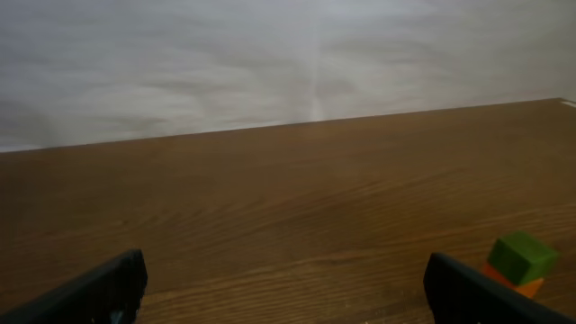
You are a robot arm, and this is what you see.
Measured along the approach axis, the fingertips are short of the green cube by 98 millimeters.
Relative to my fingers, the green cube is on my right.
